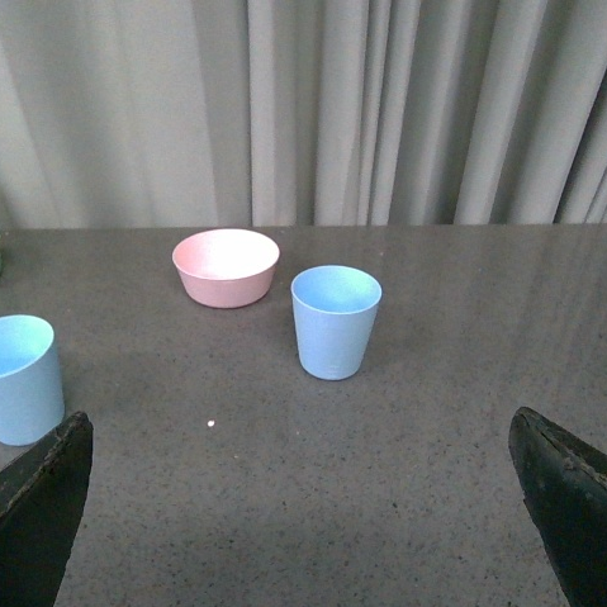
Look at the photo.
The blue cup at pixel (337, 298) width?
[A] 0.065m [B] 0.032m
[A]
